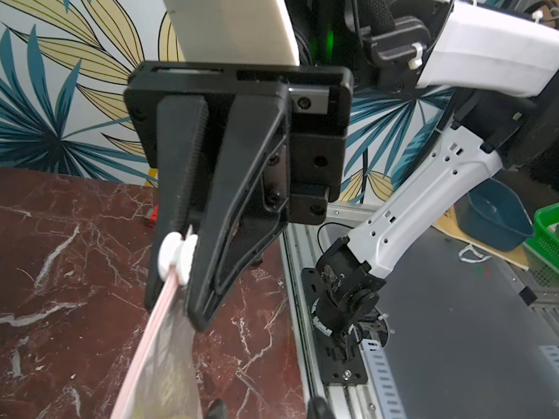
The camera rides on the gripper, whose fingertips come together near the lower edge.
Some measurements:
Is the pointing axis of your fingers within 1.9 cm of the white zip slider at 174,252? no
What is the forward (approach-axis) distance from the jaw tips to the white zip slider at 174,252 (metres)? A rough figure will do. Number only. 0.03
